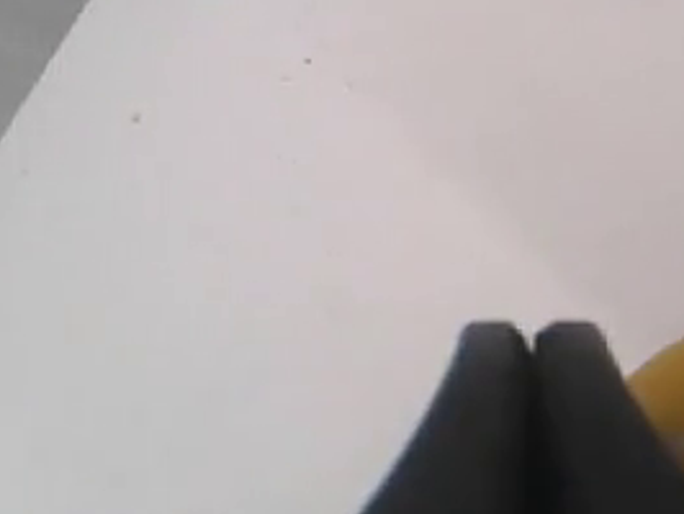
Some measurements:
**Question:** How far from the camera would you say the spot at pixel (x=307, y=299) is? A rough figure will do.
**Answer:** around 22 cm

**Question:** Which is more close to camera, the spot at pixel (x=646, y=19) or the spot at pixel (x=394, y=80)?
**Answer:** the spot at pixel (x=646, y=19)

**Question:** Judging by depth only, is the spot at pixel (x=52, y=83) nearer to the viewer than the spot at pixel (x=248, y=443)? (yes/no)
**Answer:** no

**Question:** Pick the farther one: the spot at pixel (x=669, y=86) or the spot at pixel (x=99, y=489).
**Answer:** the spot at pixel (x=99, y=489)

